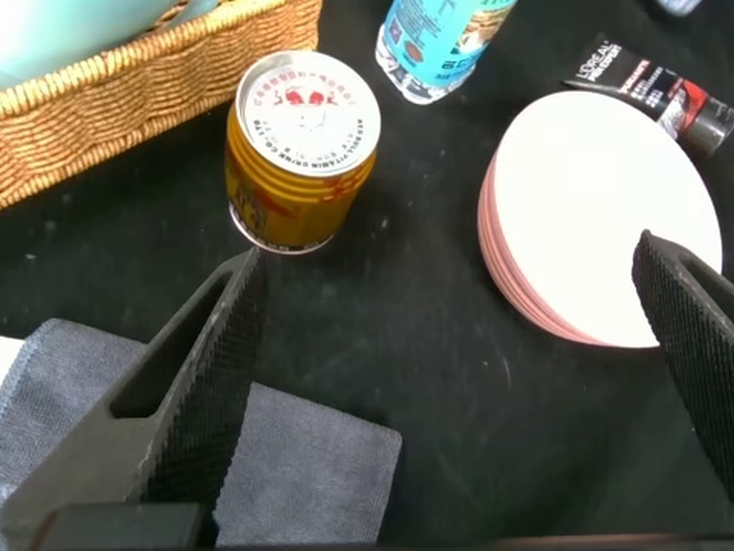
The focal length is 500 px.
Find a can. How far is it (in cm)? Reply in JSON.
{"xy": [303, 121], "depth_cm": 19.4}
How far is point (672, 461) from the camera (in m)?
0.313
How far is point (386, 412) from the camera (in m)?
0.265
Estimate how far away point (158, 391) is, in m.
0.080
